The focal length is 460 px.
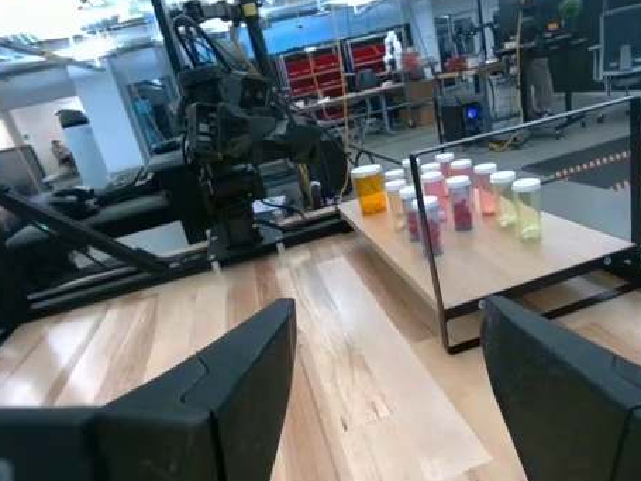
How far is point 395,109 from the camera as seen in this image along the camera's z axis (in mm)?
4312

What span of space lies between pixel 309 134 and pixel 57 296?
50.5 centimetres

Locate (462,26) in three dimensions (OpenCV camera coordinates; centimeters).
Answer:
(141.2, -212.2, 441.8)

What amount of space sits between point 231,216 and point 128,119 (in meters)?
4.017

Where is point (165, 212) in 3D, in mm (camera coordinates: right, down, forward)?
(-382, -70, 1145)

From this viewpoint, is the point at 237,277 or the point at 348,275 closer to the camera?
the point at 348,275

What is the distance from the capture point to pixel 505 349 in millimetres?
89

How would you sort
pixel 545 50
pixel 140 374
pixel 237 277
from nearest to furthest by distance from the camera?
pixel 140 374 < pixel 237 277 < pixel 545 50

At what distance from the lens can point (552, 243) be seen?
16.44 inches

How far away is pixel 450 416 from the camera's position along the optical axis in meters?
0.315

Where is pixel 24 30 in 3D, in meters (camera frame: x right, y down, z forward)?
(-2.480, -1.763, 3.906)

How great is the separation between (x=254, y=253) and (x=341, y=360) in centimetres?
35.9

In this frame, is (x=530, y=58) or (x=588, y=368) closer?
(x=588, y=368)

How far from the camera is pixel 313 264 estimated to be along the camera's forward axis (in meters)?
0.653

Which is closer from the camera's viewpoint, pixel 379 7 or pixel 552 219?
pixel 552 219

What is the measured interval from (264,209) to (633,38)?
447.3 cm

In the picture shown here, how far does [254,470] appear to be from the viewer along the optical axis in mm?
77

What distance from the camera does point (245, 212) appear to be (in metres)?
0.742

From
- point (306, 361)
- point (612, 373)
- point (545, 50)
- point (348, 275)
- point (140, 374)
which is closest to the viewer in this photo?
point (612, 373)

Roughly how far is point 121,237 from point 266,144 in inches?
25.98

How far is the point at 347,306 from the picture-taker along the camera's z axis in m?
0.508

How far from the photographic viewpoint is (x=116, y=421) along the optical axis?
1.60 inches

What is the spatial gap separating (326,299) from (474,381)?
0.229 m
